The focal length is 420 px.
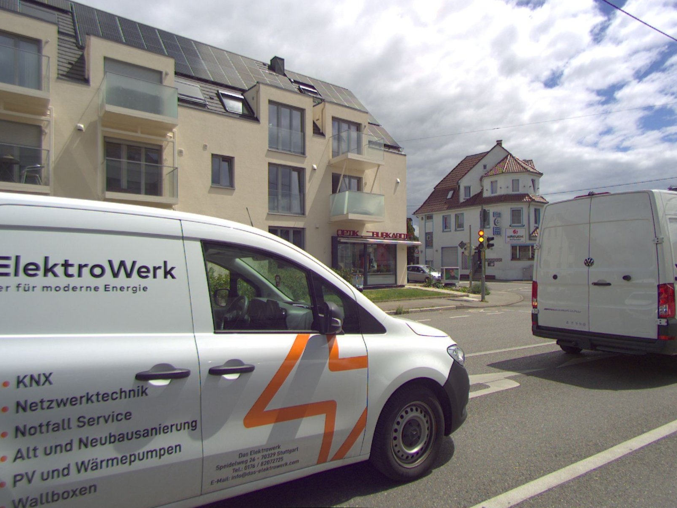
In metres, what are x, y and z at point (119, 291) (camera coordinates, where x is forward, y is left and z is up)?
(2.00, 1.07, -0.18)

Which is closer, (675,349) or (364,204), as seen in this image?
(675,349)

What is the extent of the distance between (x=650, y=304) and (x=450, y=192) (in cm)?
4282

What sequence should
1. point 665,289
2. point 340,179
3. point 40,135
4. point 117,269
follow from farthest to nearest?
point 340,179
point 40,135
point 665,289
point 117,269

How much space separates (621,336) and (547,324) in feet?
3.44

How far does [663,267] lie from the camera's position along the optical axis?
5632mm

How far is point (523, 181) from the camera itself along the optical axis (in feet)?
136

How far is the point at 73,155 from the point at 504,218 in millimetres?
37298

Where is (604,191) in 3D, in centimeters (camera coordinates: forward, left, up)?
(618, -386, 88)

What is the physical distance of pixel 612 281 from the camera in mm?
5966

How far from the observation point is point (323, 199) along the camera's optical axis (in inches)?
811

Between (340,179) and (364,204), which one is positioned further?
(340,179)

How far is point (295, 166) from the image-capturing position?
20.0 m

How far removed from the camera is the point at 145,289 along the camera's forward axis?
6.78ft

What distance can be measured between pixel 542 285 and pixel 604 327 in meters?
1.07

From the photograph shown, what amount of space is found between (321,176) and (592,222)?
50.4 feet

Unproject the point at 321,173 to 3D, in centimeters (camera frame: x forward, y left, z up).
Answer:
(2055, 85, 380)

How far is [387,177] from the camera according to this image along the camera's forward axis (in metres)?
23.4

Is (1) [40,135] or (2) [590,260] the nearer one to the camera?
(2) [590,260]

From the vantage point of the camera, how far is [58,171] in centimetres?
1378

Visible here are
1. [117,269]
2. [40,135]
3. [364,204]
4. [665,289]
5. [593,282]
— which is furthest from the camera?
[364,204]

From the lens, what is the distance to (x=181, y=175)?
16310mm

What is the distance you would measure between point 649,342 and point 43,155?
16492mm
